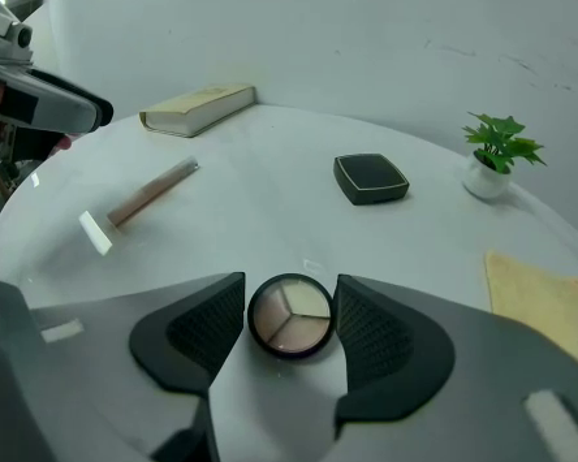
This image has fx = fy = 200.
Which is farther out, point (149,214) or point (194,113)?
point (194,113)
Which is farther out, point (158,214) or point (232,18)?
point (232,18)
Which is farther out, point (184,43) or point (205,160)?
point (184,43)
